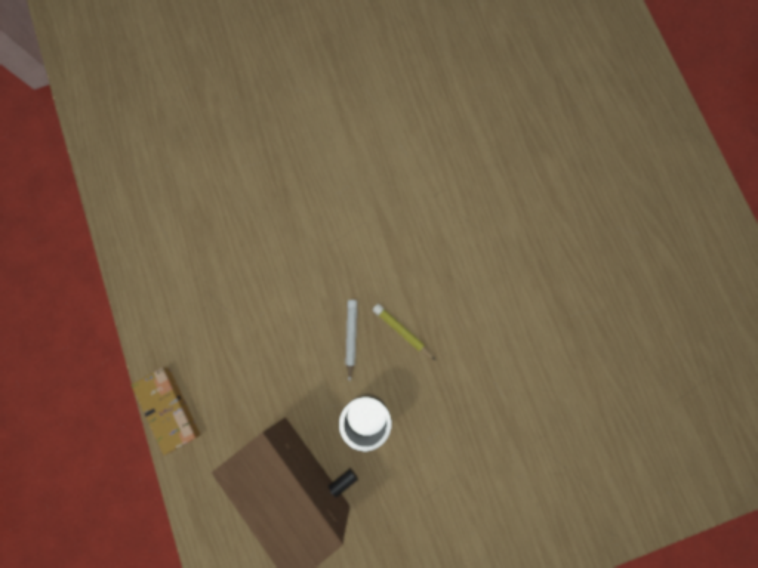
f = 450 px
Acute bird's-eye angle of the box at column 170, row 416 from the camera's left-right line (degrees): 61
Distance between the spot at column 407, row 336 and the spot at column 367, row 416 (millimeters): 100
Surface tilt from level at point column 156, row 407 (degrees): 0
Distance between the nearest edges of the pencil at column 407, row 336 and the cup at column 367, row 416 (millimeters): 68
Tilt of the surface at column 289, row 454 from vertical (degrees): 0
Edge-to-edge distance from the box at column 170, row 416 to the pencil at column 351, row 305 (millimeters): 176
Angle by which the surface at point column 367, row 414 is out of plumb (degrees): 90
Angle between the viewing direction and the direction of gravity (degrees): 9
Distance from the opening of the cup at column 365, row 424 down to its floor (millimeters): 67
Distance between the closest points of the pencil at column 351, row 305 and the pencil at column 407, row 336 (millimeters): 19
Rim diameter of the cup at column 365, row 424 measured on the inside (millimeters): 44
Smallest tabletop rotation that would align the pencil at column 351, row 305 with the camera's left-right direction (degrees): 88
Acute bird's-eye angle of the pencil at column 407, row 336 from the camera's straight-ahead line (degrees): 47
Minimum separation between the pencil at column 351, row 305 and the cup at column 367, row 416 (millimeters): 19
